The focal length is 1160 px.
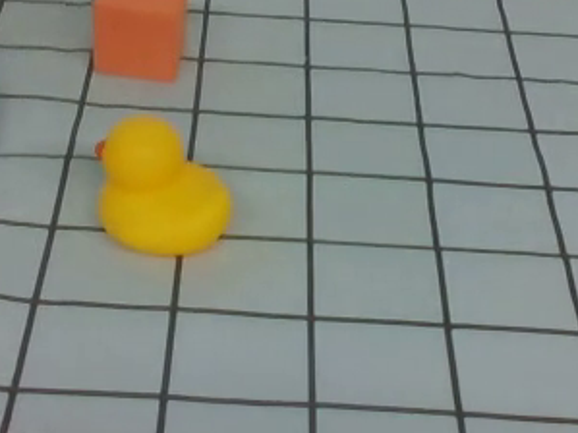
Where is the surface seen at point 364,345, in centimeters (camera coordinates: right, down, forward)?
(2.7, 4.6, 41.6)

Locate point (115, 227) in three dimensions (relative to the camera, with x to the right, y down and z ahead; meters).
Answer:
(-0.066, 0.004, 0.438)

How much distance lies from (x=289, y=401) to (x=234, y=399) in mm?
18

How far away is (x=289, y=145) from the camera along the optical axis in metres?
0.502

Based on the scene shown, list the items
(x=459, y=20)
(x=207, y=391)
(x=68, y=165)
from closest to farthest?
1. (x=207, y=391)
2. (x=68, y=165)
3. (x=459, y=20)

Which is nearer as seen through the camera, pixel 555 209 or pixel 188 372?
pixel 188 372

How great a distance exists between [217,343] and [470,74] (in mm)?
217

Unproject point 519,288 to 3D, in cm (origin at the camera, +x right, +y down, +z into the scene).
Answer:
(8.7, 2.8, 44.7)

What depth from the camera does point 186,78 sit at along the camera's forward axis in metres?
0.536

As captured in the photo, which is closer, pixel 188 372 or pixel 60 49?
pixel 188 372

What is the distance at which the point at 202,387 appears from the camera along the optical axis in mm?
393

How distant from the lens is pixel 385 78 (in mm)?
549

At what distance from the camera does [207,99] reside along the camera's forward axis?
523mm

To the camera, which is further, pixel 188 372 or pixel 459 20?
pixel 459 20

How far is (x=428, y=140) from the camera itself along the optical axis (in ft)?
1.690

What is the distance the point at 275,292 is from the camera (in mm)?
431

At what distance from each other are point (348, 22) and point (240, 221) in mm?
166

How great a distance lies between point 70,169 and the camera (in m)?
0.477

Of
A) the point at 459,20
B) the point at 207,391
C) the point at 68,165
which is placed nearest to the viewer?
the point at 207,391

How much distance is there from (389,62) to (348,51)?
21 millimetres

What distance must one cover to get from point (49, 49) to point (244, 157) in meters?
0.118

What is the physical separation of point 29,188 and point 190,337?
0.102 m

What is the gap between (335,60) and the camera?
556 mm
